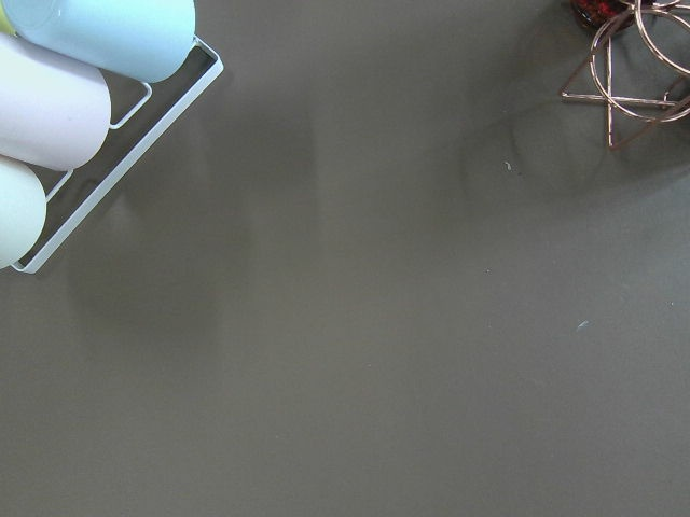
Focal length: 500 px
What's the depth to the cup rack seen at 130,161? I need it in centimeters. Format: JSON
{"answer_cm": 40.0}
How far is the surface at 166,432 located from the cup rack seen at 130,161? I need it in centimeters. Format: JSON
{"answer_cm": 21.3}
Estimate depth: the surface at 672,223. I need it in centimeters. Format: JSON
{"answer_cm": 39.7}
